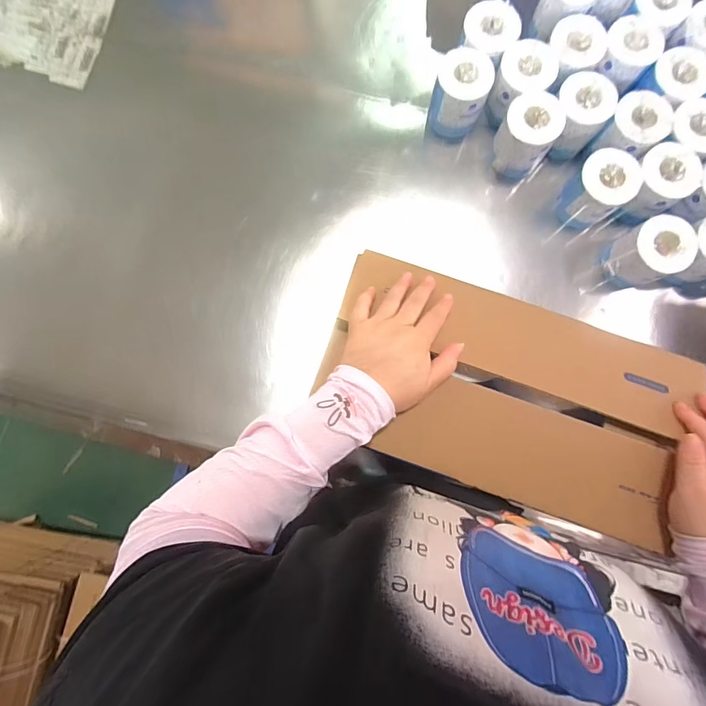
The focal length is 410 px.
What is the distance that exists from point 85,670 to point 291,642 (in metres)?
0.096

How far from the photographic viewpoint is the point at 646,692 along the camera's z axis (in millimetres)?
207

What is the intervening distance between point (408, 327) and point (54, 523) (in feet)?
5.858

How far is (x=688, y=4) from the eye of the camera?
29.14 inches

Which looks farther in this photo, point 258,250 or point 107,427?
point 258,250

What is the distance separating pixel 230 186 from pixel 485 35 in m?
0.555

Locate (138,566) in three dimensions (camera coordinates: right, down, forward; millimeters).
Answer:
(-138, 137, 262)

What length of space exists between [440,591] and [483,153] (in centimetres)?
87.3

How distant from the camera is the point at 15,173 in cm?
86.2

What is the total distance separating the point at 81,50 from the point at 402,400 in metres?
1.046

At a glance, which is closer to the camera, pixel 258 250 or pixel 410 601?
pixel 410 601

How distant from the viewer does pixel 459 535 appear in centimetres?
26.3

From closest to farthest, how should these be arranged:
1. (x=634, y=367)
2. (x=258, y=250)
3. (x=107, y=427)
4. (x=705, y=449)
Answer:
(x=705, y=449)
(x=634, y=367)
(x=107, y=427)
(x=258, y=250)

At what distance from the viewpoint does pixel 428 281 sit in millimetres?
440

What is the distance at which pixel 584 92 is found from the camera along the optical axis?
0.718 m

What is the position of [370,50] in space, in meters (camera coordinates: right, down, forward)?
(0.038, -0.653, 0.880)

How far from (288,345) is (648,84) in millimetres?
819

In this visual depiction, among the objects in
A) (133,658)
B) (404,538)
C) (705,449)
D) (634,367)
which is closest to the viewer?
(133,658)

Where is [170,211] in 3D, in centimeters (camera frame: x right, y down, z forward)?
(-38.3, -29.6, 85.2)

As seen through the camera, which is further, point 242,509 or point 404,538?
point 242,509

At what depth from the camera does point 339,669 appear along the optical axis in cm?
17.3

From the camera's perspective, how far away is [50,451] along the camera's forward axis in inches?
63.74

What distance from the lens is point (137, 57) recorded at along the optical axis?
86.8cm
